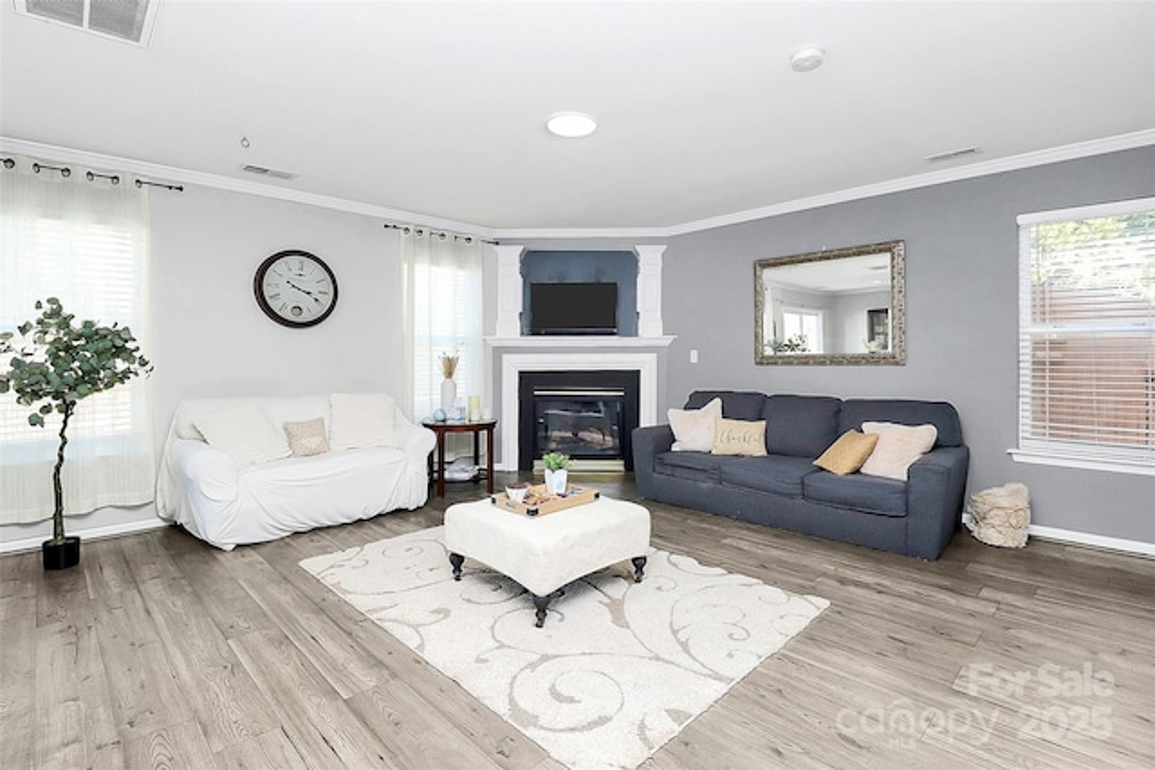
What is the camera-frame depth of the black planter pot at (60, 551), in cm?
313.9
